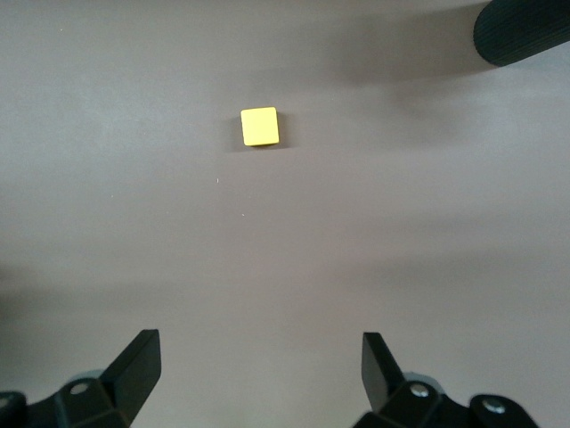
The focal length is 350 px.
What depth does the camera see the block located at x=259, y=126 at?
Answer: 48.9 centimeters
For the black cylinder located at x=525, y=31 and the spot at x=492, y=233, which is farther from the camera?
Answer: the spot at x=492, y=233
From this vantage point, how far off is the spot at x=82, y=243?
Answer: 56.7 centimeters
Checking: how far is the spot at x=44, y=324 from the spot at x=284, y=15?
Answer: 64.6 centimeters
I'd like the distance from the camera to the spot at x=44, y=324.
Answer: 59.3 centimeters
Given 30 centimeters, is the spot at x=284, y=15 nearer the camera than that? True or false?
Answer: false
